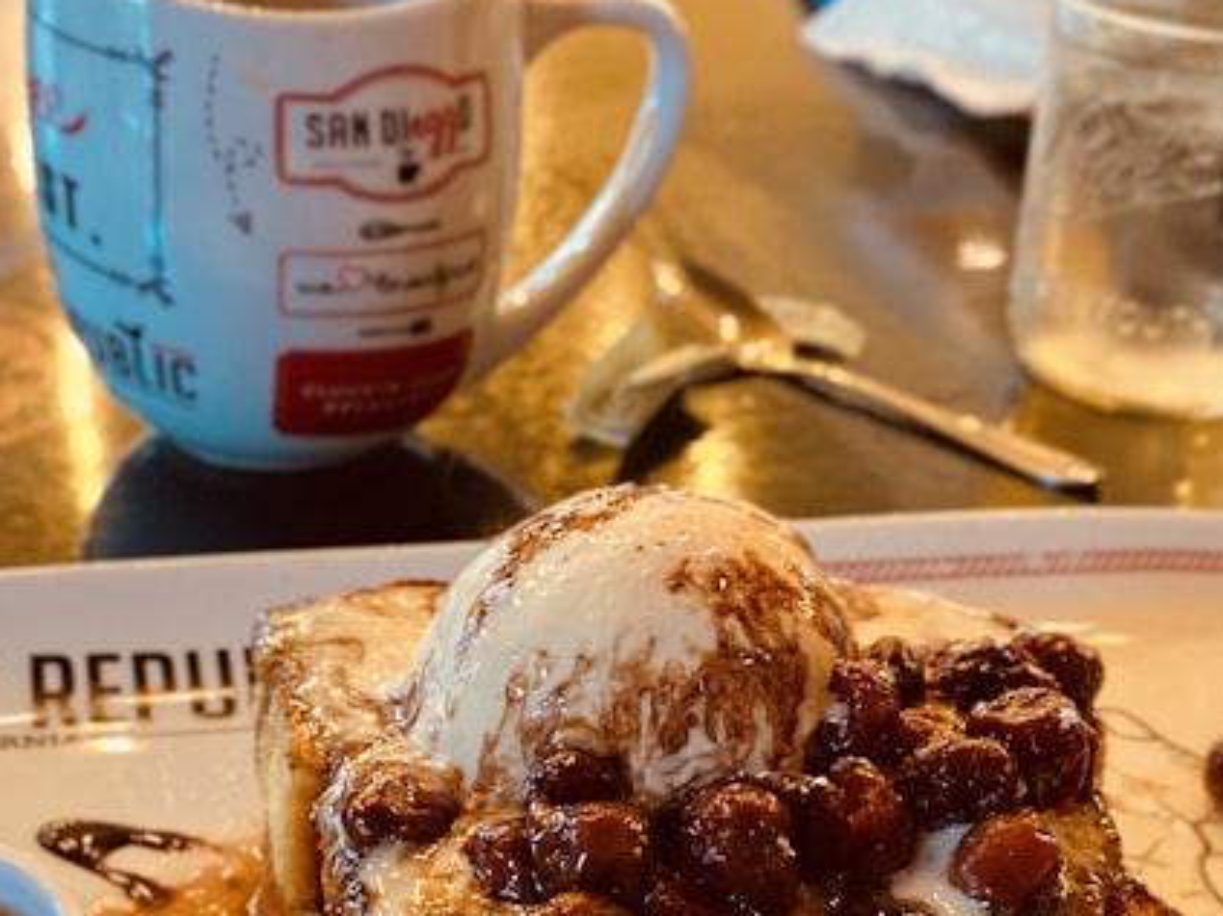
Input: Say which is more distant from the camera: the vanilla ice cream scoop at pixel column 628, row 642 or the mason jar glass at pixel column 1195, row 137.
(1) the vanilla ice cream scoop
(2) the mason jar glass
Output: 2
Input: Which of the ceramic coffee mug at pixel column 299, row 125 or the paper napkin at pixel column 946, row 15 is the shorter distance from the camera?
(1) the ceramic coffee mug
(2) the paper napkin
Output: 1
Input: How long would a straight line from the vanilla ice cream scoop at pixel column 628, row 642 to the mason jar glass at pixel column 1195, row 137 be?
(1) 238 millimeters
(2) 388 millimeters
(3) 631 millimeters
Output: 1
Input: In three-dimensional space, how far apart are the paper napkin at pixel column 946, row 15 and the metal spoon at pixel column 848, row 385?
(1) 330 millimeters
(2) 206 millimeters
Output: 2
